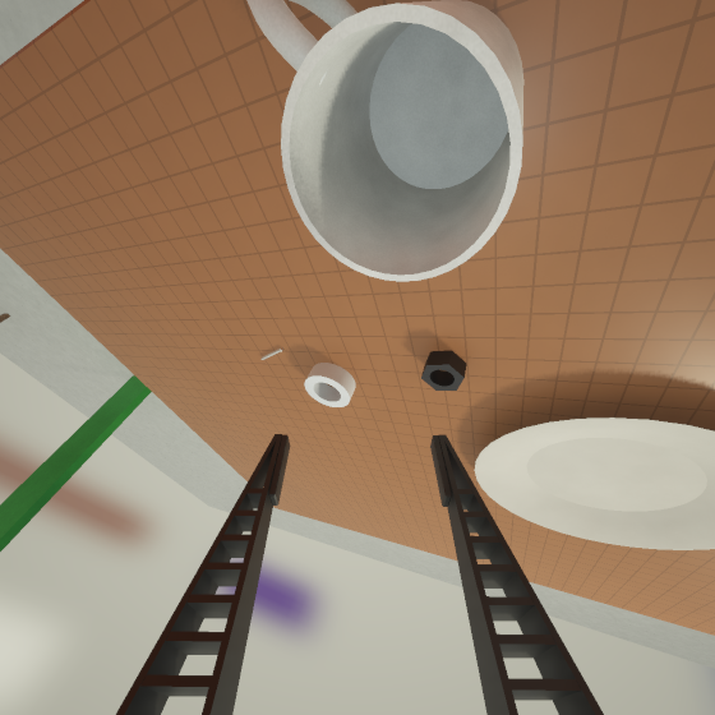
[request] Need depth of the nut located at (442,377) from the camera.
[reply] approximately 11.5 inches
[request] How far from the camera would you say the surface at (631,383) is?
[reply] approximately 9.5 inches
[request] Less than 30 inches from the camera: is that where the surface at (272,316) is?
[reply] yes
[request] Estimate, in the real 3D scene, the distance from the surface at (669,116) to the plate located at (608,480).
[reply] approximately 12.3 inches
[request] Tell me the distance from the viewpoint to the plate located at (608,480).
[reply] approximately 12.7 inches
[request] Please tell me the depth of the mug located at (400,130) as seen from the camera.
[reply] approximately 6.8 inches
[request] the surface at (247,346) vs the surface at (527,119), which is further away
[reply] the surface at (247,346)
